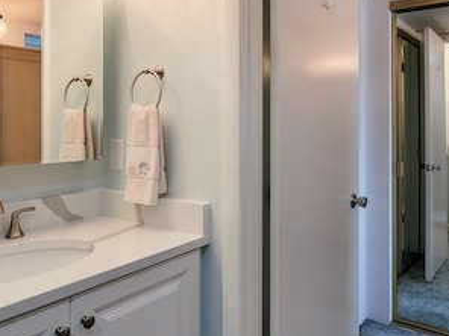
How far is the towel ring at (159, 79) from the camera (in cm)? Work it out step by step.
Opposite edges: (157, 66), (157, 108)
Physical span ≈ 15.2 cm
Span in the image = 108 - 66 = 42 px
Focal length ≈ 390 px
Distance from the camera = focal length · physical span / span in the image = 390 · 15.2 / 42 = 141.1 cm
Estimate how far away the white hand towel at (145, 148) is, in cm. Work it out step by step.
Opposite edges: (145, 105), (145, 205)
Physical span ≈ 34.3 cm
Span in the image = 205 - 105 = 100 px
Distance from the camera = focal length · physical span / span in the image = 390 · 34.3 / 100 = 133.8 cm
